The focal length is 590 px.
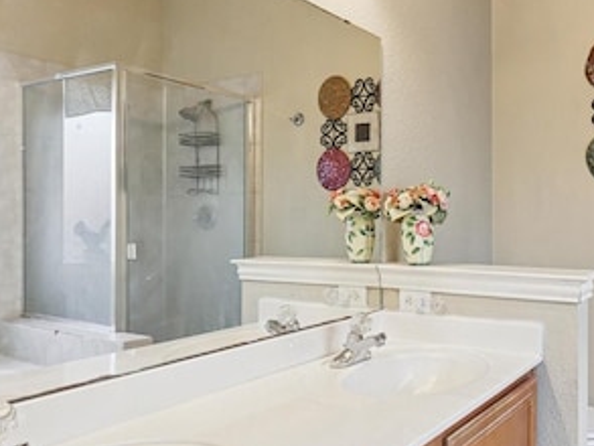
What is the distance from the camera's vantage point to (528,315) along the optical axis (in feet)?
5.38

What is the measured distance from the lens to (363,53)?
195 cm

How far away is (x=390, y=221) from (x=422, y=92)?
0.57 meters

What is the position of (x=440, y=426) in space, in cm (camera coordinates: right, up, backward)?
(29, -40, -113)

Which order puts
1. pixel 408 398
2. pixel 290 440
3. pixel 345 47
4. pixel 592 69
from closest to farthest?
pixel 290 440, pixel 408 398, pixel 345 47, pixel 592 69

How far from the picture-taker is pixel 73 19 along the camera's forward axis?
1.23 meters

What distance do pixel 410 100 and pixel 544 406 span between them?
1.17m

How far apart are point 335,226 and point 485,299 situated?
53 centimetres

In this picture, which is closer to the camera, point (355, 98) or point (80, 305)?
point (80, 305)

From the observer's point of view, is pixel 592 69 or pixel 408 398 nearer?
pixel 408 398

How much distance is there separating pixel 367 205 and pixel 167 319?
2.49 feet

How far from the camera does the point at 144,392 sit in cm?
127

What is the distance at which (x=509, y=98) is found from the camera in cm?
265

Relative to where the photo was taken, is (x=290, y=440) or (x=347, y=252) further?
(x=347, y=252)

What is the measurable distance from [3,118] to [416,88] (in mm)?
1461

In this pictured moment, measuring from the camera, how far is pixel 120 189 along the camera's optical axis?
129cm

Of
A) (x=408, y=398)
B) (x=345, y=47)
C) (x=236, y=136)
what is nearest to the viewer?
(x=408, y=398)

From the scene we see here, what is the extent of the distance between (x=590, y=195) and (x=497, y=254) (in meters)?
0.52

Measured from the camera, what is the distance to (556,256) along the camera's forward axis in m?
2.50

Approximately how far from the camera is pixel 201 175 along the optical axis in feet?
4.78

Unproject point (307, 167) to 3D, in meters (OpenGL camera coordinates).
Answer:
(0.04, 0.17, -1.79)

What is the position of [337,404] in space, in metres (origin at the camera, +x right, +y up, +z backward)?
(0.10, -0.40, -1.29)

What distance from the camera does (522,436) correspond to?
1527mm
